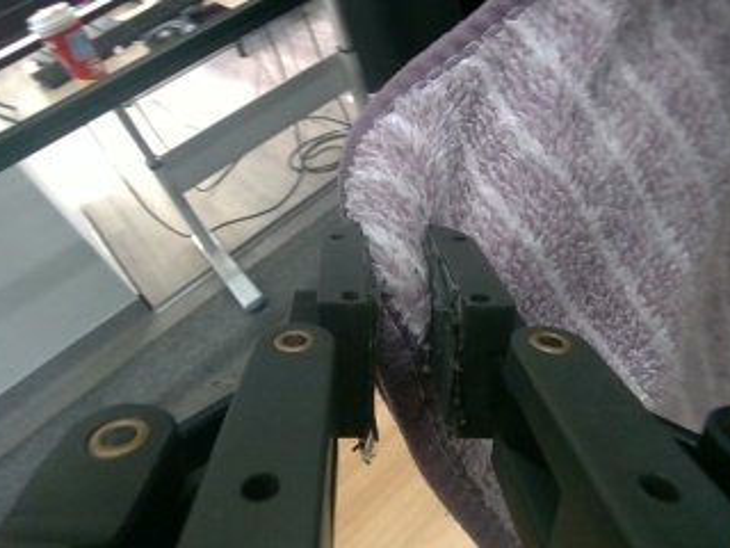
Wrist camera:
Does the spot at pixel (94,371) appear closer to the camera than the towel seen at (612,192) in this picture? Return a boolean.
false
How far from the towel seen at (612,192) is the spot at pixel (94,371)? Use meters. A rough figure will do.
1.65 meters
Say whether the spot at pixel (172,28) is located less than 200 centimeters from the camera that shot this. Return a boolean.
true
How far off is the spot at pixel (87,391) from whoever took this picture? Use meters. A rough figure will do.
1.44 meters
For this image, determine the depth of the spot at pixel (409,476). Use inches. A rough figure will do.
16 inches
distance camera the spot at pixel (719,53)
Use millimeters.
128 millimeters
